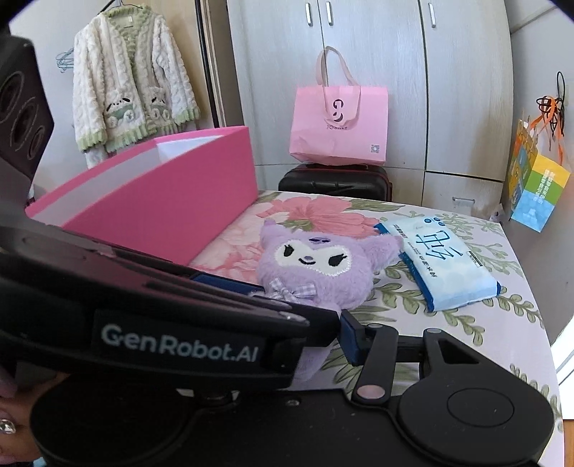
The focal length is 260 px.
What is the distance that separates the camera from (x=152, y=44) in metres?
0.752

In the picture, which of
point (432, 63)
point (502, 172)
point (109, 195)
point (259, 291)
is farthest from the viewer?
point (502, 172)

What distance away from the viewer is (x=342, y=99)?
73.8 cm

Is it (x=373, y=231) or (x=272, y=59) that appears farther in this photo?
(x=272, y=59)

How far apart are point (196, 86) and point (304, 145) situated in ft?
2.184

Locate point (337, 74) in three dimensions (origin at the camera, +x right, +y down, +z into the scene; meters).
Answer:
(0.160, -0.618, 0.759)

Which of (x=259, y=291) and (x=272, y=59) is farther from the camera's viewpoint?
(x=272, y=59)

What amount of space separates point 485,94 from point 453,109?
149 mm

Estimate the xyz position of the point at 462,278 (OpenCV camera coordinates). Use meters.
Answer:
(0.144, 0.020, 0.190)

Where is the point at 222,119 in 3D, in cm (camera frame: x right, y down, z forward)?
(-31.3, -62.2, 109.7)

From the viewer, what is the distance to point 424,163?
2.769 feet

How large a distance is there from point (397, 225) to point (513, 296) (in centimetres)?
14.1

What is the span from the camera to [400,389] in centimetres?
14.0

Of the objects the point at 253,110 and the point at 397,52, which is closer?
the point at 397,52

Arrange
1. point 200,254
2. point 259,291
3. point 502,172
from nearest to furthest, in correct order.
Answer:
point 259,291
point 200,254
point 502,172

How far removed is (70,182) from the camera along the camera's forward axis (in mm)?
269

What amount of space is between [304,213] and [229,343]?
0.288 metres

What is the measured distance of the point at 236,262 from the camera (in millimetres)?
266

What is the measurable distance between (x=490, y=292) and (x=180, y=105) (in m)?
1.192

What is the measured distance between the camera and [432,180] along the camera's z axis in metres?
0.870

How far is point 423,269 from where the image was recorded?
0.661 feet

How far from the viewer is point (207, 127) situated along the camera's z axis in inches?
44.52

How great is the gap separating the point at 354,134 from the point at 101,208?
0.752 meters
